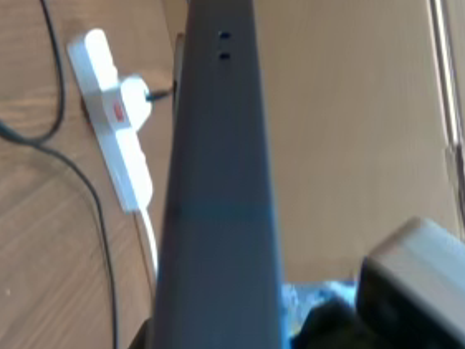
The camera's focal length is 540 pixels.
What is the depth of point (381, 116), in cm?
90.4
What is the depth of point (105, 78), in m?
0.58
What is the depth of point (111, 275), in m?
0.57
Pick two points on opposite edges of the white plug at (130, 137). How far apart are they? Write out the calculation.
Physical size ≈ 20.4 cm
Edge pixels: (94, 30), (150, 197)
Size in the image = √((150 - 94)² + (197 - 30)²) = 176 px
